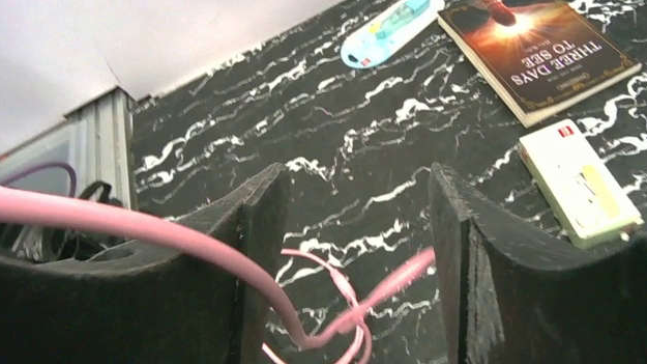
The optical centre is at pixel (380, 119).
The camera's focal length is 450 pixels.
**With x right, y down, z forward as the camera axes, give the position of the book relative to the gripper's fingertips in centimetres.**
19.4, -9.9, 37.9

